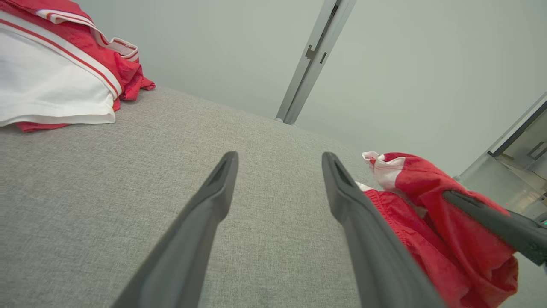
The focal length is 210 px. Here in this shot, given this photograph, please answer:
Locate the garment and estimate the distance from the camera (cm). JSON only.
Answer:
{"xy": [427, 201], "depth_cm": 20.6}

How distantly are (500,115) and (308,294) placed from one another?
1177 millimetres

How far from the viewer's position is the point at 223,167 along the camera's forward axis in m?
0.094

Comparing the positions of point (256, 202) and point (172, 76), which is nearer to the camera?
point (256, 202)

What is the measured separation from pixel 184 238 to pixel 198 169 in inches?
7.38

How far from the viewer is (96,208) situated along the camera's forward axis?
167 millimetres

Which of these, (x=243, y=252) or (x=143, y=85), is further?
(x=143, y=85)

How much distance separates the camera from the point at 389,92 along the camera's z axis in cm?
73.6

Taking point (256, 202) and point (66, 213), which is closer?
point (66, 213)

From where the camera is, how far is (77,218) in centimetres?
15.6

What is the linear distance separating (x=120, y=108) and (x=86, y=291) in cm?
22.9

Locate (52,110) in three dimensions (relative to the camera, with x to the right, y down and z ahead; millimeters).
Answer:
(-232, -38, 206)

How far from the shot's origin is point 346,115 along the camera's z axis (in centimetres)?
77.5

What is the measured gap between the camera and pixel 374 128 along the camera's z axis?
0.820 metres

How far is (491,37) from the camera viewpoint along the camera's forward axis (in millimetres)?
649

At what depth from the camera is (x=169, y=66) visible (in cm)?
61.9

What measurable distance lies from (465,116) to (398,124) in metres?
0.294

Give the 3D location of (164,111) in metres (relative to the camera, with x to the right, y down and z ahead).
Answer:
(-0.164, -0.053, 0.310)
